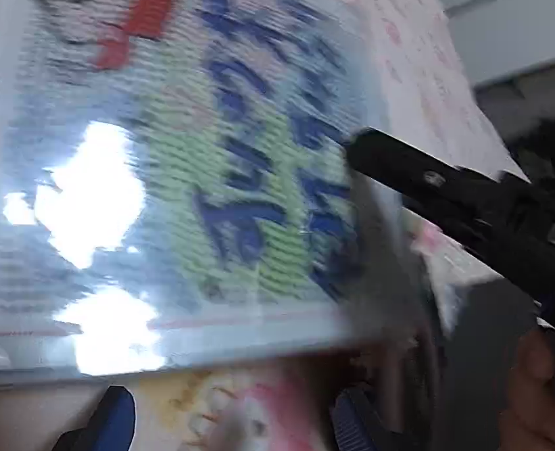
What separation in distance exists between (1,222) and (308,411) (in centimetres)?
15.2

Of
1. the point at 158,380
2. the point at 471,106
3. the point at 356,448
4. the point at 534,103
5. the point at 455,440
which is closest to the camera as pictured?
the point at 356,448

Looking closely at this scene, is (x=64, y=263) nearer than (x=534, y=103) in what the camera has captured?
Yes

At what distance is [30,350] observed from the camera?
8.0 centimetres

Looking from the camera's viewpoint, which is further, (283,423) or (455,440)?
(455,440)

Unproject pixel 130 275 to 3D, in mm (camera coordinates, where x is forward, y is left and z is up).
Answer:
(103, 40, -13)

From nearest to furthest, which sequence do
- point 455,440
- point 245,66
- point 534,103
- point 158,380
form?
point 158,380 → point 245,66 → point 455,440 → point 534,103

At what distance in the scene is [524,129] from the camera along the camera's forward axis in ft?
5.76

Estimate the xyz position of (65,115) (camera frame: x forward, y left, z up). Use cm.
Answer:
(10.0, 5.8, 3.3)

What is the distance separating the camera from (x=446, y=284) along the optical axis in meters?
0.40

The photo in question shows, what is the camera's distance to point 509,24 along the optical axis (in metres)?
1.46

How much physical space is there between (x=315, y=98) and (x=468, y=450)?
293 millimetres

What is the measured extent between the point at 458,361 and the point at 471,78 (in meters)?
1.77

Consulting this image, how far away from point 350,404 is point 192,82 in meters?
0.11

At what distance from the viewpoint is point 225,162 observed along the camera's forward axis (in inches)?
5.19

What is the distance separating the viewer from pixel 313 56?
176 mm

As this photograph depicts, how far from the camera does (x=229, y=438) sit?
0.14 m

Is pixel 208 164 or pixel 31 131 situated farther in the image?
pixel 208 164

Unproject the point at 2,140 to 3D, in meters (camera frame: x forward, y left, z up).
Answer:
(0.086, 0.070, 0.025)

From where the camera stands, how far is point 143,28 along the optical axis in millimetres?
122

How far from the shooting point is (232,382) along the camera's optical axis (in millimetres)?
148

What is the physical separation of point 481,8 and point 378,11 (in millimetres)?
1460

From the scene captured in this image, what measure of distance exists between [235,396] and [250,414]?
0.038 feet
